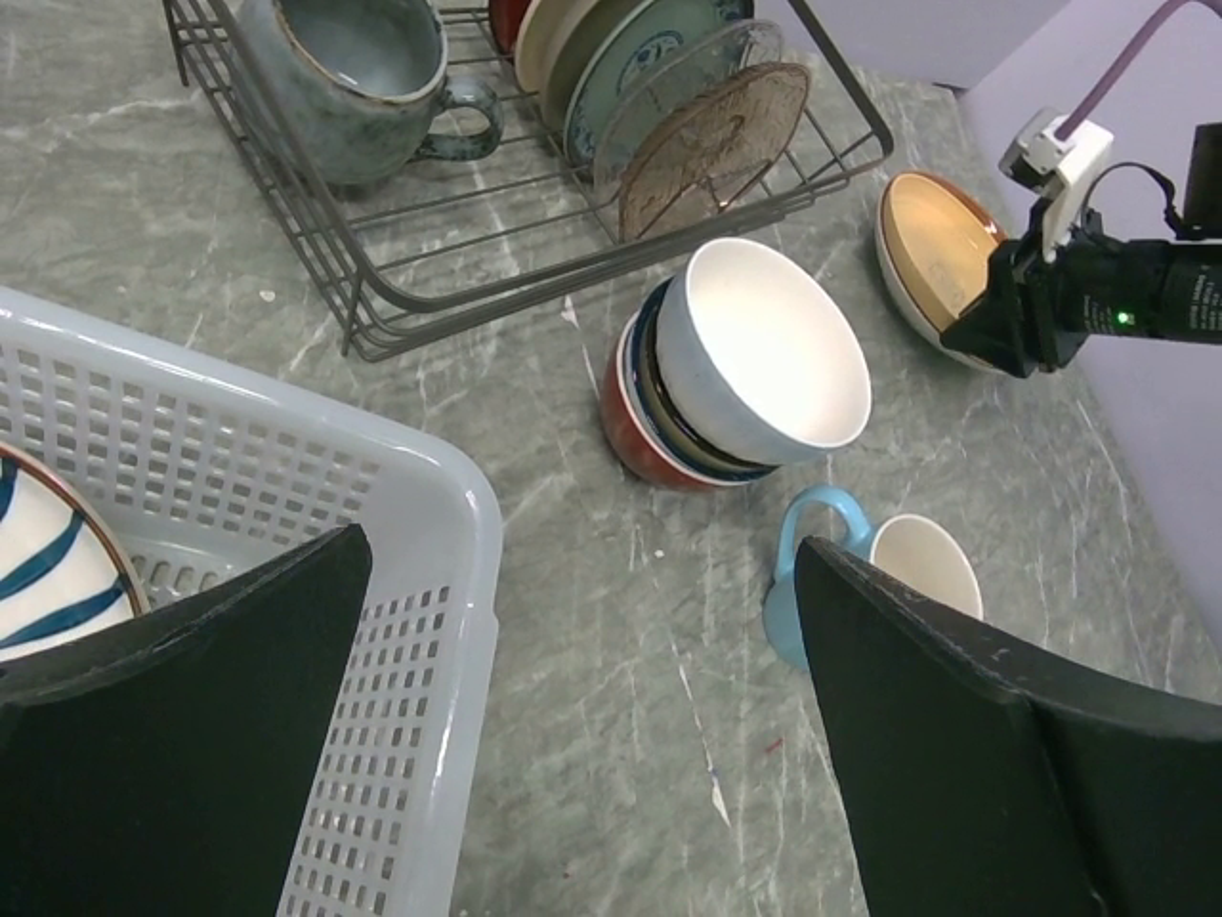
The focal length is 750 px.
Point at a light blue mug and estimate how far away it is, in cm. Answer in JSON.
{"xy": [909, 545], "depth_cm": 42.2}
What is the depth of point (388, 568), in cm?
32.1
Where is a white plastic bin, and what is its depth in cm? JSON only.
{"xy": [214, 467], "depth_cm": 28.6}
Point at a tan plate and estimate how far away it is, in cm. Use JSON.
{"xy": [718, 144], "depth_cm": 49.1}
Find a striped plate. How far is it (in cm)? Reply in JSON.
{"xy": [69, 583], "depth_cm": 26.4}
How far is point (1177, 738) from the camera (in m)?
0.049
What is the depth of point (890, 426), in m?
0.589
